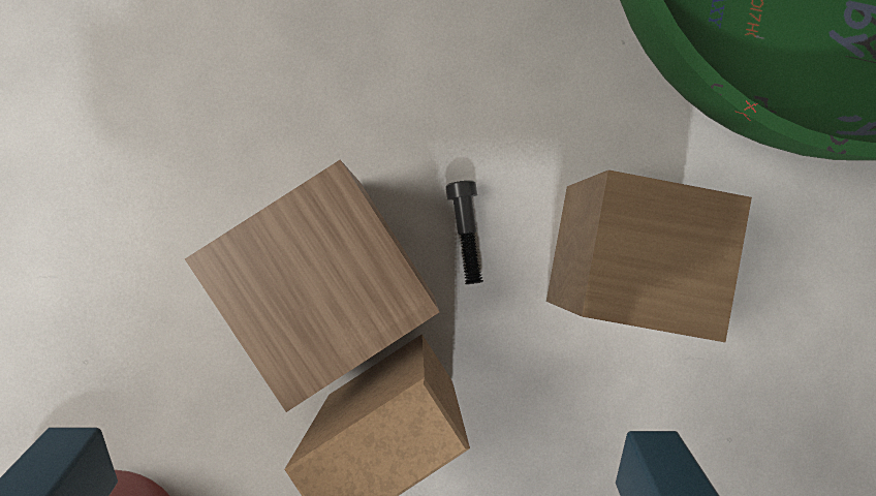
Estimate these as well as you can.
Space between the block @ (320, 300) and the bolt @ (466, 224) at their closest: 10 millimetres
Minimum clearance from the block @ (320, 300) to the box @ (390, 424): 8 millimetres
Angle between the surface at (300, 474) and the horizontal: 0 degrees
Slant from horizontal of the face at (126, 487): 90 degrees
